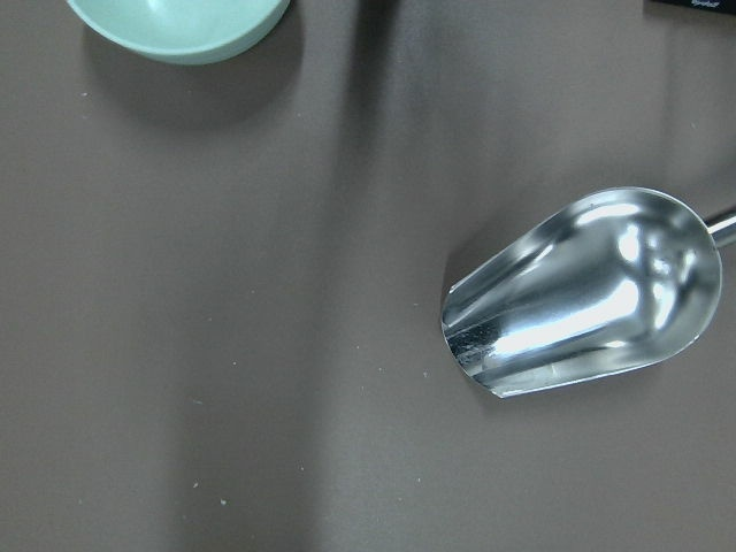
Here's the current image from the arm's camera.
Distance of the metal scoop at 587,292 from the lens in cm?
30.4 centimeters

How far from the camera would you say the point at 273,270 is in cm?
32.5 centimeters

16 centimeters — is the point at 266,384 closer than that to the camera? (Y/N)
N

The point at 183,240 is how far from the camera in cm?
32.5 centimeters

